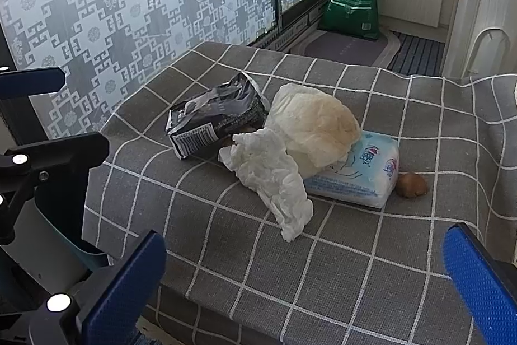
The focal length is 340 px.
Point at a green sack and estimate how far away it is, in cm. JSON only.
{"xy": [352, 10], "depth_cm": 137.7}
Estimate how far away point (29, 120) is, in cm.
44.0
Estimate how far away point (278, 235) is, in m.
0.187
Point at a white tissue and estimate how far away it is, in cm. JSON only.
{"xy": [258, 159], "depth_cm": 19.9}
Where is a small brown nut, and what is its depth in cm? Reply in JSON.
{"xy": [410, 185], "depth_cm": 21.6}
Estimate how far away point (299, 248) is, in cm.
18.1
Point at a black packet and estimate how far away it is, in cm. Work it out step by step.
Location: (234, 106)
Opposite edges: (170, 139), (260, 95)
Size in pixels = sqrt((260 - 170)**2 + (139 - 95)**2) = 100 px
Actual size ~ 7.0 cm
Depth = focal length * actual size / size in pixels = 340 * 7.0 / 100 = 23.8 cm
